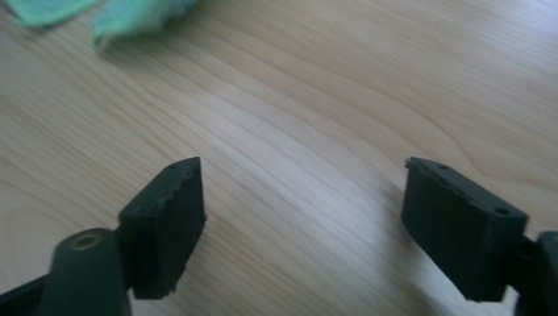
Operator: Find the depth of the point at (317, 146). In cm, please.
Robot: 12.1 cm
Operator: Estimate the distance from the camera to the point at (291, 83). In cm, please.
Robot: 13.5 cm
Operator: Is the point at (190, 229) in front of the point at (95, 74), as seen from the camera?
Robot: yep
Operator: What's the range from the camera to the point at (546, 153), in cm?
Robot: 11.2 cm
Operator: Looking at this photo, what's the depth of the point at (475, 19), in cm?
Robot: 14.3 cm
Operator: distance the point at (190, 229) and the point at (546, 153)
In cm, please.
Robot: 13.6 cm
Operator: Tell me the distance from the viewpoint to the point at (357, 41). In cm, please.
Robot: 14.3 cm
